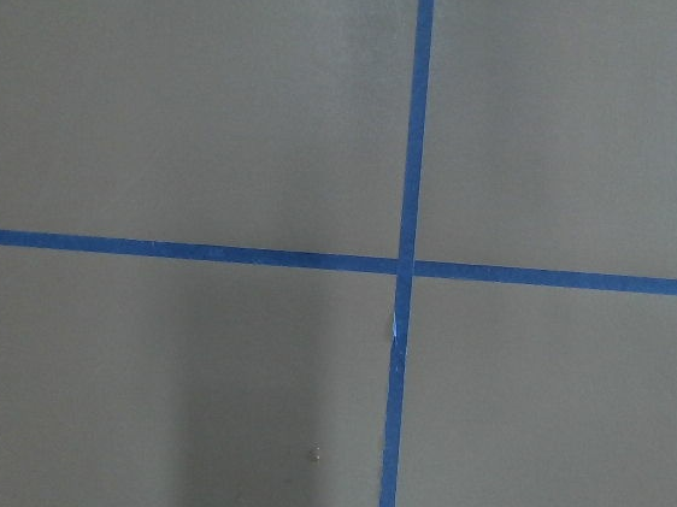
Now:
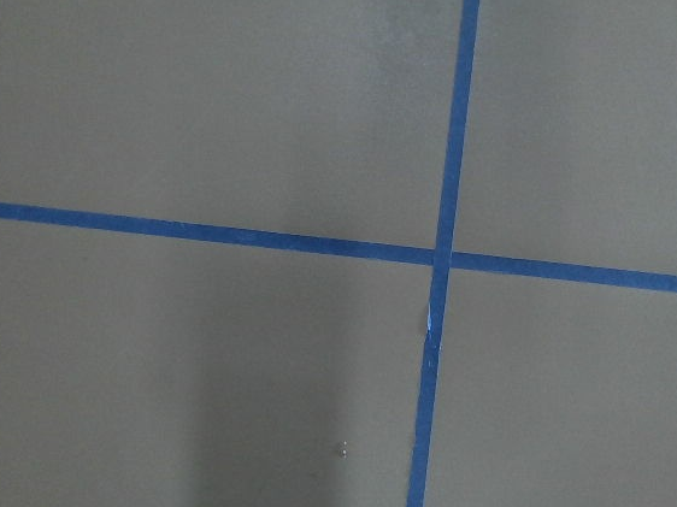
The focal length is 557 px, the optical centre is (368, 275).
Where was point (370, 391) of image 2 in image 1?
[340, 398]
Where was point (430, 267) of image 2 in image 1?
[394, 276]
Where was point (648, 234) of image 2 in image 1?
[600, 237]
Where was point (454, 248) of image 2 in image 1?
[416, 257]
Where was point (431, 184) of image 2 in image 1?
[393, 196]
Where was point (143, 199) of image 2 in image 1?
[114, 219]
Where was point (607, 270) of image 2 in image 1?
[563, 273]
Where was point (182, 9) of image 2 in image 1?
[146, 33]
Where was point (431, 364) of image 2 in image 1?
[398, 369]
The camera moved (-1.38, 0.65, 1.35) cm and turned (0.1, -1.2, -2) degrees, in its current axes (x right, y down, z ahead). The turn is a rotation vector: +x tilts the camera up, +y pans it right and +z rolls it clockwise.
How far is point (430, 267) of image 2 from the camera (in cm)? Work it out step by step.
Same point in image 1: (394, 276)
Lens distortion: small
With the camera's turn undone = (394, 276) rotated by (-0.1, 1.2, 2) degrees = (406, 278)
Disparity in x = 406 - 430 = -24 px
Pixels from centre = 406 - 368 = 38 px
Depth = (focal length * move right - pixels from centre * move ahead) / disparity = (557 * (-1.38) - 38 * 1.35) / (-24) = (-768.66 - 51.3) / (-24) = -819.96 / (-24) = 34.2 cm
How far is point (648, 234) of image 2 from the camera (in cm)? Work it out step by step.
Same point in image 1: (600, 237)
Lens distortion: small
With the camera's turn undone = (600, 237) rotated by (-0.1, 1.2, 2) degrees = (615, 246)
Disparity in x = 615 - 648 = -33 px
Pixels from centre = 615 - 368 = 247 px
Depth = (focal length * move right - pixels from centre * move ahead) / disparity = (557 * (-1.38) - 247 * 1.35) / (-33) = (-768.66 - 333.45) / (-33) = -1102.11 / (-33) = 33.4 cm
